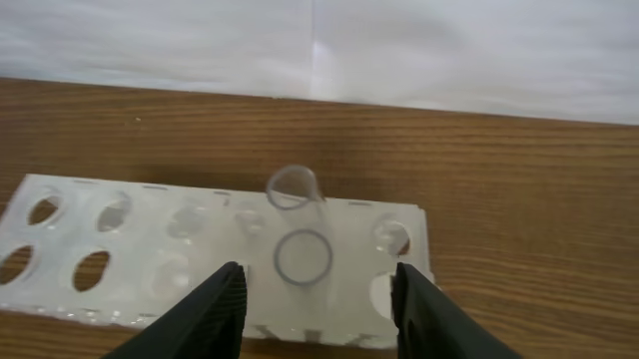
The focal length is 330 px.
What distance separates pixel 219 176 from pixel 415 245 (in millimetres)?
168

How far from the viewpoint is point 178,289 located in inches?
5.06

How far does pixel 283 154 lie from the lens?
0.264m

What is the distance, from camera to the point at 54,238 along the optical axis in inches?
5.29

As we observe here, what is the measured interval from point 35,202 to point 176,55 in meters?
0.166

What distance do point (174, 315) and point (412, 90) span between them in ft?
0.843

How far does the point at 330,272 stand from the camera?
130 mm

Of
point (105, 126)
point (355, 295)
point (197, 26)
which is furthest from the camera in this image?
point (105, 126)

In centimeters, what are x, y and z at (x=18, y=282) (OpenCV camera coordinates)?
(-11.8, 4.0, 12.9)

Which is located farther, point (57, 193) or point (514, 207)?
point (514, 207)

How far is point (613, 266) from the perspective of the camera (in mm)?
225

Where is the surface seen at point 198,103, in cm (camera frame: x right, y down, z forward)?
(-10.6, -7.1, 28.9)

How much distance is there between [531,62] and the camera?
0.241m

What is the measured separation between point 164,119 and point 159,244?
0.179 metres

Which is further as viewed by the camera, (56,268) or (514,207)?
(514,207)

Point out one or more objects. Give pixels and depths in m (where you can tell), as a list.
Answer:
- clear round-rimmed test tube [303,256]
- white perforated plastic rack [131,260]: 0.131 m

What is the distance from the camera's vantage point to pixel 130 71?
0.925 feet

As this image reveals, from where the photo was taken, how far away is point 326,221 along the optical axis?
138 millimetres
